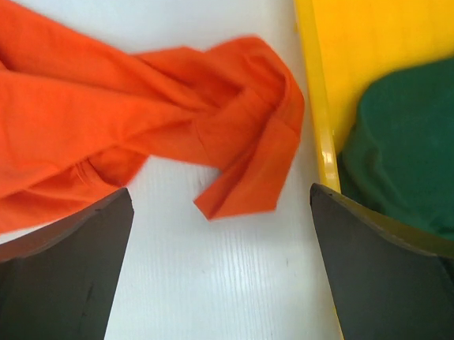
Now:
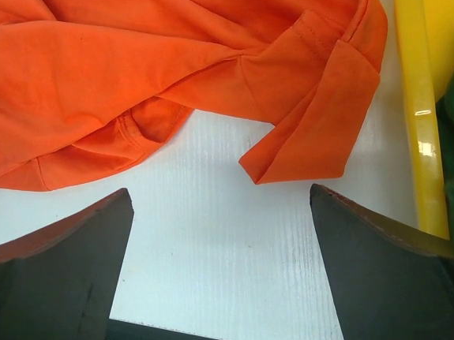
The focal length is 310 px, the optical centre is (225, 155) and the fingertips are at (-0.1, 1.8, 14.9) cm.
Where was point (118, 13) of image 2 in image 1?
[73, 67]
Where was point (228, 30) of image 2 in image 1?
[183, 94]
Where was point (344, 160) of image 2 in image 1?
[276, 199]
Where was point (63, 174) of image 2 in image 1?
[13, 218]
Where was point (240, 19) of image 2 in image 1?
[192, 86]
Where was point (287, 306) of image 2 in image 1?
[236, 317]
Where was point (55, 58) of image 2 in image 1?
[6, 106]
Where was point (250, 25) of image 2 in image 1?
[201, 92]
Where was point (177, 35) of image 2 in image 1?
[135, 93]
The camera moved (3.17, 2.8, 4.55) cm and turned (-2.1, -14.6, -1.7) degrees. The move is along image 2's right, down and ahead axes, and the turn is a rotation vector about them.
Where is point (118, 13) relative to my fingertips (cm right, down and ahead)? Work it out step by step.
Match in image 1: (73, 67)
Lens distortion: small
Without the rotation = (73, 67) rotated by (2.1, 14.6, 1.7) degrees = (163, 59)
Shift in y = 59 - 13 = 46 px
Pixels from centre = 59 - 155 = -96 px
Depth = (focal length · move down - pixels from centre · move ahead) / shift = (310 · 2.8 - (-96) · 4.55) / 46 = (868 - (-436.8)) / 46 = 1304.8 / 46 = 28.4 cm
Right of the camera ≈ -9.9 cm
Down from the camera ≈ -13.1 cm
Offset = (right, down, depth) - fingertips = (-9.9, -13.1, 28.4) - (-0.1, 1.8, 14.9) = (-9.8, -14.9, 13.5) cm
Between the fingers? no
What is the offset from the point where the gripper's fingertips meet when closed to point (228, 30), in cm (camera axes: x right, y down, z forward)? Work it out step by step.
Match in image 1: (183, 94)
Lens distortion: small
Without the rotation = (183, 94) rotated by (2.1, 14.6, 1.7) degrees = (264, 82)
Shift in y = 82 - 30 = 52 px
Pixels from centre = 82 - 155 = -73 px
Depth = (focal length · move down - pixels from centre · move ahead) / shift = (310 · 2.8 - (-73) · 4.55) / 52 = (868 - (-332.15)) / 52 = 1200.15 / 52 = 23.1 cm
Right of the camera = (x - centre x) · depth / focal length = (228 - 225) · 23.1 / 310 = 0.2 cm
Down from the camera = (y - centre y) · depth / focal length = (30 - 155) · 23.1 / 310 = -9.3 cm
Offset = (right, down, depth) - fingertips = (0.2, -9.3, 23.1) - (-0.1, 1.8, 14.9) = (0.3, -11.1, 8.2) cm
Between the fingers? no
